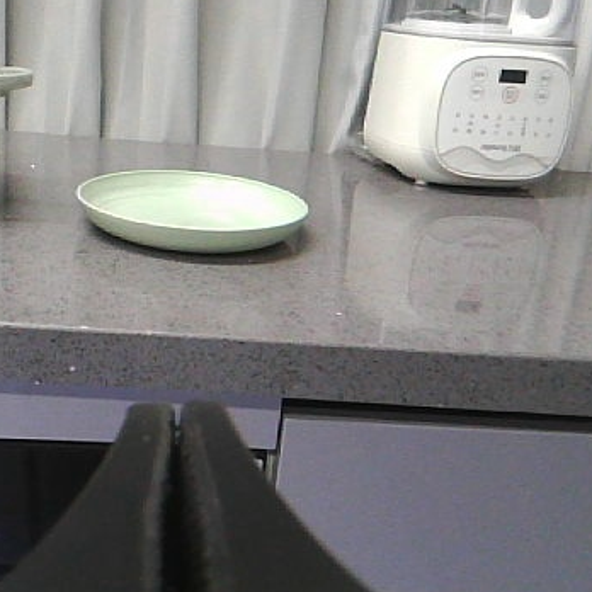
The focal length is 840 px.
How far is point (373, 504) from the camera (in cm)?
57.0
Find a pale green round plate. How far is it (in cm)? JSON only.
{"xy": [186, 211], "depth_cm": 75.9}
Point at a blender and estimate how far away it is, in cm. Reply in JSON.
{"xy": [473, 68], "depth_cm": 89.2}
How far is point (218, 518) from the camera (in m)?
0.085
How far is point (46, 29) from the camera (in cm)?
108.6
